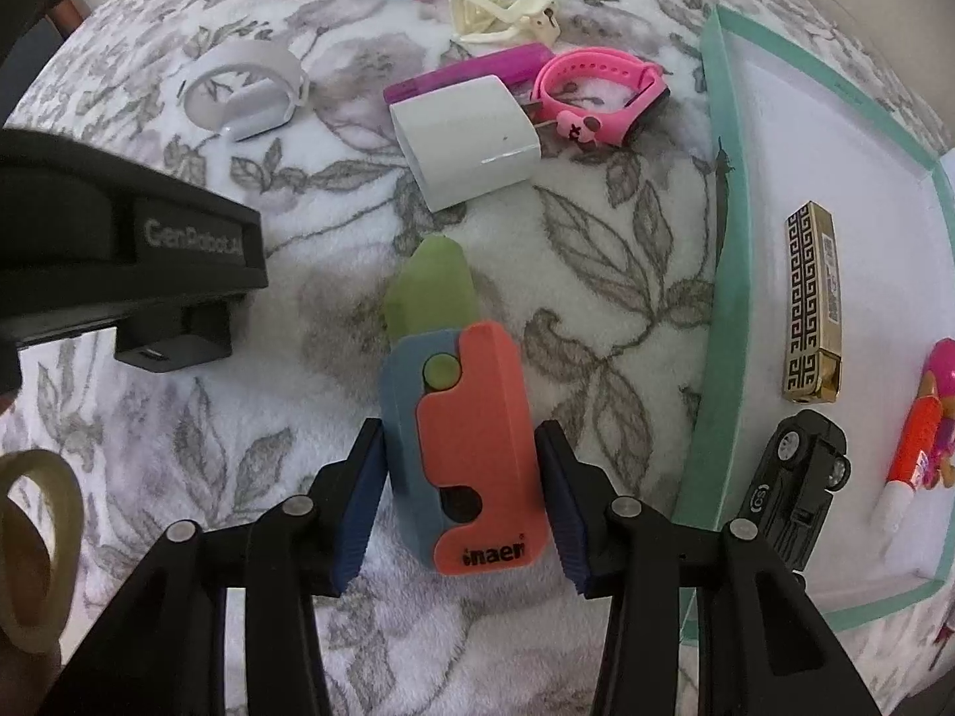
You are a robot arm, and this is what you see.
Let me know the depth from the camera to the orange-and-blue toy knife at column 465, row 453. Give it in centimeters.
Roughly 10 cm
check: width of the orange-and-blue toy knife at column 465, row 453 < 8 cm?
Yes
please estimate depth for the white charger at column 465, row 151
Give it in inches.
Roughly 5 in
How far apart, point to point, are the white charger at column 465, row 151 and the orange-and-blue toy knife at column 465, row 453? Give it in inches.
Roughly 4 in
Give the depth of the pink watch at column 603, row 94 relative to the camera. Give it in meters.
Roughly 0.16 m
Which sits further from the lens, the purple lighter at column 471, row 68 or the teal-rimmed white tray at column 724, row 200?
The purple lighter
